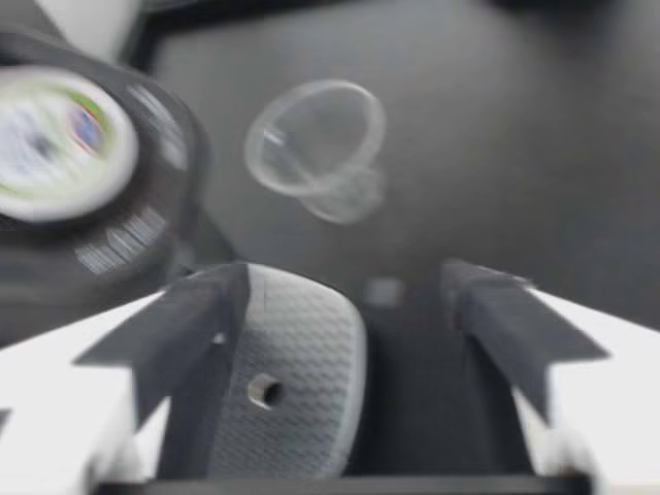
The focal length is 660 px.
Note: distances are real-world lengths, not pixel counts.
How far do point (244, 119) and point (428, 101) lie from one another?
0.164 meters

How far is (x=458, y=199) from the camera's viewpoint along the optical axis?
458 mm

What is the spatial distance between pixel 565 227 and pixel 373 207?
0.135m

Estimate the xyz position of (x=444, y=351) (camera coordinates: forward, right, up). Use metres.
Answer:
(0.407, 0.058, -0.066)

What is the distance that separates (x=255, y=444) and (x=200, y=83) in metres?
0.365

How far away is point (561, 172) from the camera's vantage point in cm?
44.1

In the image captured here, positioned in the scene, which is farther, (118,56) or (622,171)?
(118,56)

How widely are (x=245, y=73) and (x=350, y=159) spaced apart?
16.6cm

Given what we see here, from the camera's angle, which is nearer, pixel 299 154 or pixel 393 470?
pixel 393 470

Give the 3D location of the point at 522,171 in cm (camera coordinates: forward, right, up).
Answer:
(45.2, 11.8, 5.0)

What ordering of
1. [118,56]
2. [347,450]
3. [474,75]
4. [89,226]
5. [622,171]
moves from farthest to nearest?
[118,56] > [474,75] > [622,171] > [347,450] > [89,226]

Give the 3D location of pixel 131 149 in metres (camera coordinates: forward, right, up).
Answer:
(0.211, -0.070, 0.030)

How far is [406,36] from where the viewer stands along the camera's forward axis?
1.814 ft

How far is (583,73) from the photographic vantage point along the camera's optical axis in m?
0.475

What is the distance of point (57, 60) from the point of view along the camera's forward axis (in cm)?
21.5

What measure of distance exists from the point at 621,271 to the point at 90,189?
0.311 metres

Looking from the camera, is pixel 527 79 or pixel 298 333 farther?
pixel 527 79

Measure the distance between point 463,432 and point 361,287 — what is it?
0.396 ft

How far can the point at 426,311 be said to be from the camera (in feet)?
1.390

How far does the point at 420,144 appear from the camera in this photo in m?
0.493

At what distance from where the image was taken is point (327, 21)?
59.7 centimetres

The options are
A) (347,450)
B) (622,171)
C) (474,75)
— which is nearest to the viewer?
(347,450)

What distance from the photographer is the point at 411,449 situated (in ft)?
1.258
